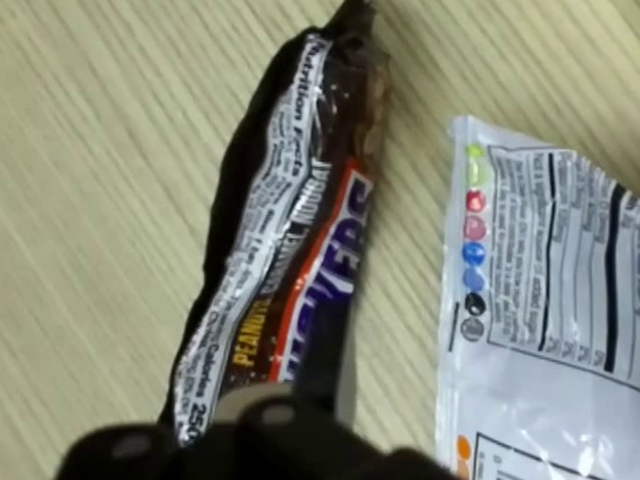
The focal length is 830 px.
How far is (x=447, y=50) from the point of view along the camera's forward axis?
21.5cm

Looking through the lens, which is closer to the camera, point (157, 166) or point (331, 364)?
point (331, 364)

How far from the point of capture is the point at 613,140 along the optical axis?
20.4 centimetres

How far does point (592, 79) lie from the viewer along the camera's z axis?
0.670 feet

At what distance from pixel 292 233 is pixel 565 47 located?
84 mm

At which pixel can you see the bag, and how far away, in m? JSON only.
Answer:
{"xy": [568, 289], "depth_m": 0.179}

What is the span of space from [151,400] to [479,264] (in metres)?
0.114

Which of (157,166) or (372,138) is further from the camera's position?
(157,166)

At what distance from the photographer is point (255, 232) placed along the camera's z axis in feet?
0.626

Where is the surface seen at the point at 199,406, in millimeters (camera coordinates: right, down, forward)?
(-27, 38, 193)

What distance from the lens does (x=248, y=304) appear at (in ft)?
0.622

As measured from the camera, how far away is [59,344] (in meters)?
0.258

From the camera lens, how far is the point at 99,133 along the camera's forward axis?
0.248 meters

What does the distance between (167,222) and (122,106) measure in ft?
0.115

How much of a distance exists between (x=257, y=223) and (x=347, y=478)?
0.332ft

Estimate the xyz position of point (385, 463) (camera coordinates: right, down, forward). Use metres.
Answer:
(0.008, 0.026, 0.097)

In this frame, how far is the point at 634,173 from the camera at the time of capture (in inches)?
8.00

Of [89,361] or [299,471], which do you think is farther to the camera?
[89,361]
